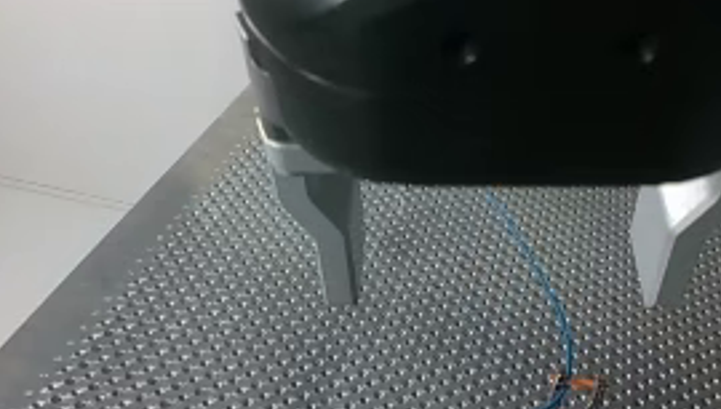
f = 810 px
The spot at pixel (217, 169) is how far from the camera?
0.955 metres.
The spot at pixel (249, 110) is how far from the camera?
1.075 metres.
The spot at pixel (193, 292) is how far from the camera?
0.774 metres.
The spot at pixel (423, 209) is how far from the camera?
0.914 metres.
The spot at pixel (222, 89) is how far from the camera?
1.744 metres.
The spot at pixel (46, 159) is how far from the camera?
2.011 metres.
